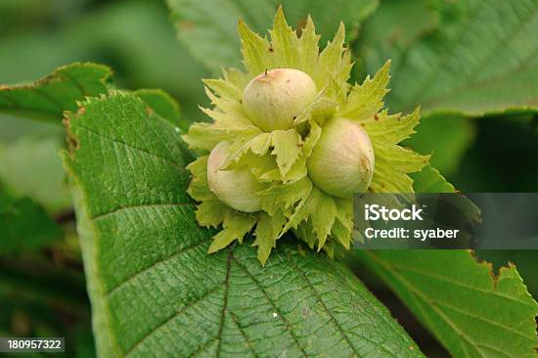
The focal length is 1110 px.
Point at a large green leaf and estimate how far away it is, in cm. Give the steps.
Position in the image: (461, 292)
Edge pixels: (414, 189), (535, 355)
Span in pixels = sqrt((535 - 414)^2 + (355 - 189)^2) = 205 px
True span: about 4.8 cm
Distance from the camera = focal length * true span / span in pixels = 1110 * 4.8 / 205 = 26.0 cm
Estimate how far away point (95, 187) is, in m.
0.223
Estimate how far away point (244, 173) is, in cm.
23.7
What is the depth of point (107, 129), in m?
0.234
